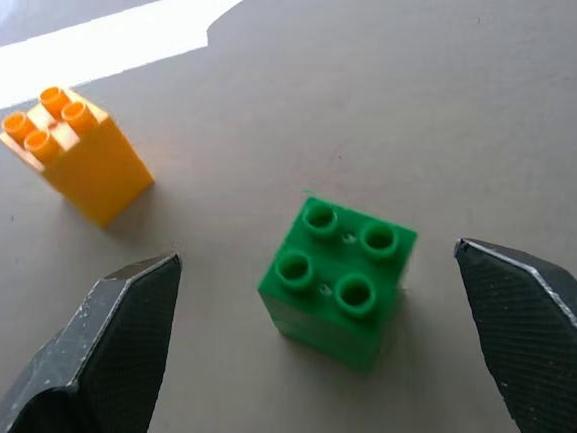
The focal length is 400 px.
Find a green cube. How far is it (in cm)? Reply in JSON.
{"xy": [331, 280], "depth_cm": 9.4}
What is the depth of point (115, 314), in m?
0.066
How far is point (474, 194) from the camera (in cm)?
13.6
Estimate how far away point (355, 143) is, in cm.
15.7
